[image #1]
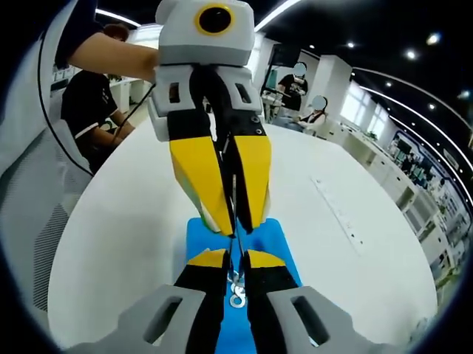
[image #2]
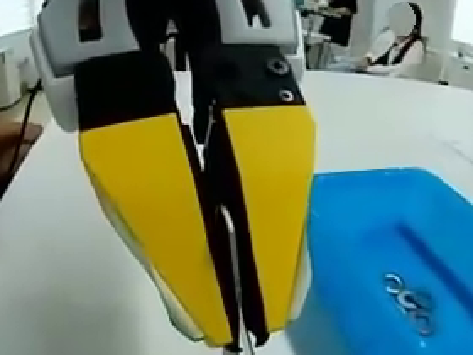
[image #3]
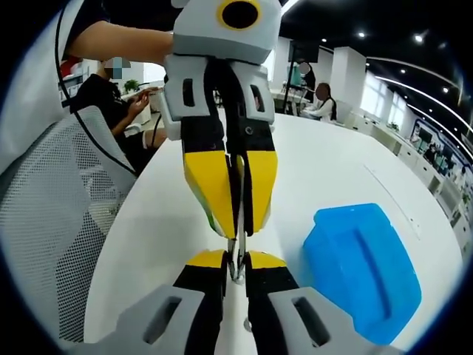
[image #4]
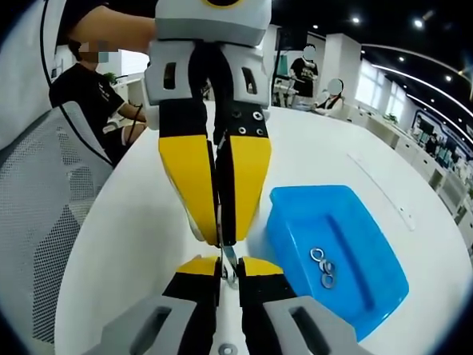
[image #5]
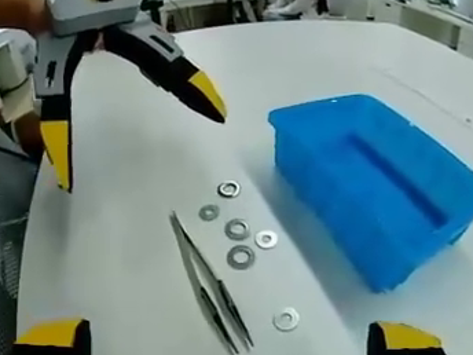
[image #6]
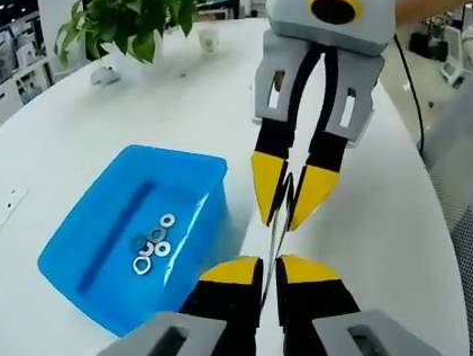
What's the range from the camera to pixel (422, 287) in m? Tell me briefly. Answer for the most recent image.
Looks like 0.142 m.

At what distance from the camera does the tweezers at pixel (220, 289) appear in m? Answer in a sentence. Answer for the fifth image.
It's about 0.177 m away.

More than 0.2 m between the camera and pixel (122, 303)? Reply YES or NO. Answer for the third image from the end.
NO

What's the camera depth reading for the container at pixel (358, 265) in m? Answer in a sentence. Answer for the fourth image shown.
It's 0.147 m away.

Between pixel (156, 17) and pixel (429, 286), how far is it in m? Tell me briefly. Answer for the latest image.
Roughly 0.640 m.

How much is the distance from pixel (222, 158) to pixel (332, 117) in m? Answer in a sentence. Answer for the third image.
It comes to 2.444 m.

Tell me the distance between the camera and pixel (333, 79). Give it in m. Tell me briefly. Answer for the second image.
Around 0.824 m.

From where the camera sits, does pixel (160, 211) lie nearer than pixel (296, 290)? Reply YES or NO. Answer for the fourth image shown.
NO

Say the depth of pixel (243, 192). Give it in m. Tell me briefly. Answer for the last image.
Somewhere near 0.255 m.

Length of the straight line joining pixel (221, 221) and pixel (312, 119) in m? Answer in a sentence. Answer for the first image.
They're about 2.480 m apart.

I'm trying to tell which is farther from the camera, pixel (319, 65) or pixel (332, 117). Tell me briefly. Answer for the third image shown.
Farther: pixel (319, 65)

